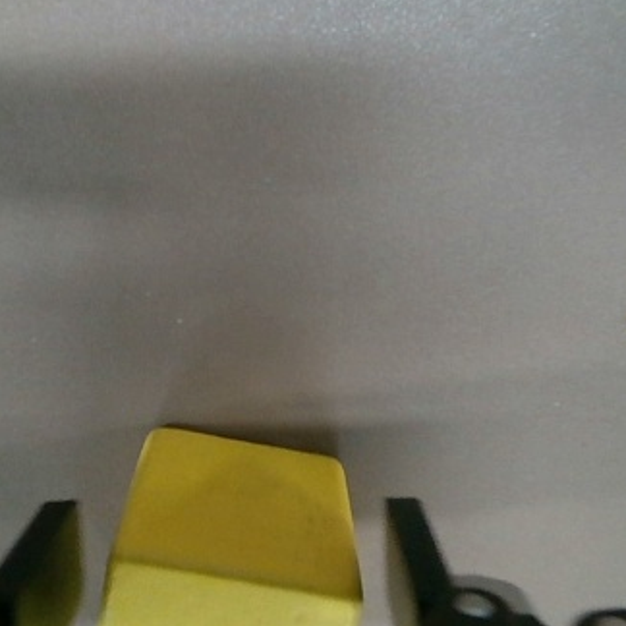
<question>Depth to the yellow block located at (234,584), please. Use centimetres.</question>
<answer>13.5</answer>
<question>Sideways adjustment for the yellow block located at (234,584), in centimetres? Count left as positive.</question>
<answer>-0.2</answer>
